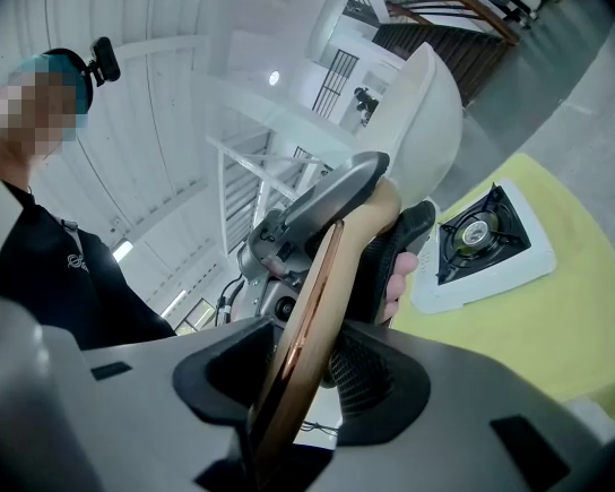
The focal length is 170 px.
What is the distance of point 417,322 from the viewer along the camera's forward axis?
426 mm

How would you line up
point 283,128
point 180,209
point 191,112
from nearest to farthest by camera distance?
1. point 283,128
2. point 191,112
3. point 180,209

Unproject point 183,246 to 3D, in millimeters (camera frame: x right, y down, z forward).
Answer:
(-2527, 32, 3007)

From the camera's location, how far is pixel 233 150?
3.140 feet

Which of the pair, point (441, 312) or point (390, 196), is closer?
point (390, 196)

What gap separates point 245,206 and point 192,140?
1129mm

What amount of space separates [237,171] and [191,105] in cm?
110.5

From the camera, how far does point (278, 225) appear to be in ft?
0.564

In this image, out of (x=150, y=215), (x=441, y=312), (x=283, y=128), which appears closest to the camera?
(x=441, y=312)

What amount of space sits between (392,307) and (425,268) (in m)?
0.384

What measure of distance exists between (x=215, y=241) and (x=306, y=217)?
472.7 centimetres

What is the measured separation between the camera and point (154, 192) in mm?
1632

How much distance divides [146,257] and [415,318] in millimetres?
3403

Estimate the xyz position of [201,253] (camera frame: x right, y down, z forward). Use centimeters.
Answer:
(-259.6, 22.5, 377.4)

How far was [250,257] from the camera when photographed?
0.501 feet

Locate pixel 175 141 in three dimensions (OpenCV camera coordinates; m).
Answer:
(-1.535, -1.199, 1.458)

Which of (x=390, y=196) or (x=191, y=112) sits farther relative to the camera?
(x=191, y=112)

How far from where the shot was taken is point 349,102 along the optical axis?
4847mm

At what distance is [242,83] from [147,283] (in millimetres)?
3613

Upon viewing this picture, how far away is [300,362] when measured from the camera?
0.068 m

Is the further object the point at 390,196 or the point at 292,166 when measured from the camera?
the point at 292,166

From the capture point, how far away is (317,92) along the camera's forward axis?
496.2cm

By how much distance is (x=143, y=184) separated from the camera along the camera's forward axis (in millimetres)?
1406
